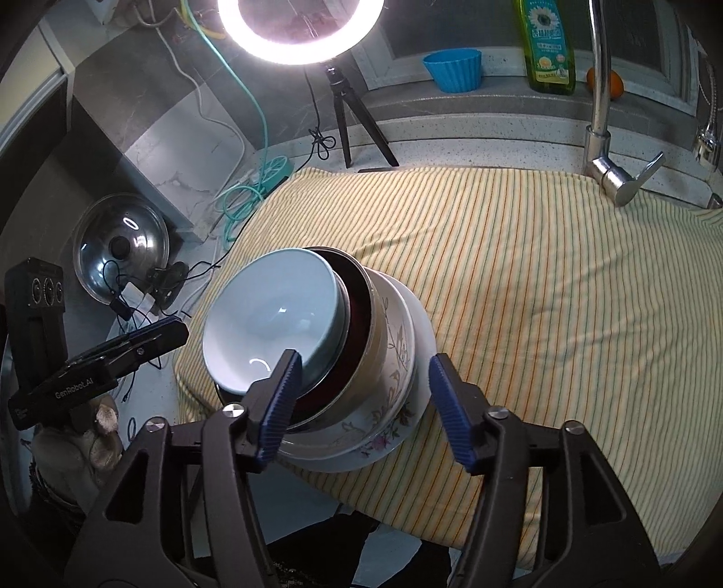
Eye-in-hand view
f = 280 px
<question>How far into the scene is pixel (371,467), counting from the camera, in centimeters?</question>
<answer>Maybe 20.4 centimeters.</answer>
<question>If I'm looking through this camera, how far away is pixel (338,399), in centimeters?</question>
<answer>It's roughly 14.5 centimeters from the lens.</answer>
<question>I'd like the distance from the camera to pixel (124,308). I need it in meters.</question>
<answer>Close to 0.479 meters.</answer>
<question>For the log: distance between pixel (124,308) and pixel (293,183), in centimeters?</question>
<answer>~49.8 centimeters</answer>
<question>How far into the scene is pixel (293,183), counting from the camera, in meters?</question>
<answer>Close to 0.511 meters.</answer>
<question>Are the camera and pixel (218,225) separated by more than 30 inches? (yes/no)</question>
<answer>No.</answer>
